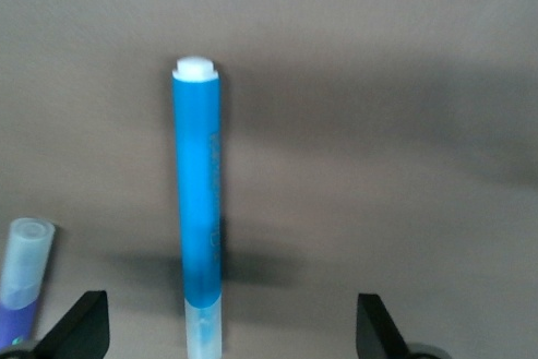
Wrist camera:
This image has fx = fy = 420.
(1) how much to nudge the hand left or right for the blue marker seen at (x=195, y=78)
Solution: 0.012 m left.
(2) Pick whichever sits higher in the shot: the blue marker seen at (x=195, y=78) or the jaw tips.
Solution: The blue marker seen at (x=195, y=78).
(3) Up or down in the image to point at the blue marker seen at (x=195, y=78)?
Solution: Up.
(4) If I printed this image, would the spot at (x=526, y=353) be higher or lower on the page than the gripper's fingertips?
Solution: Lower.
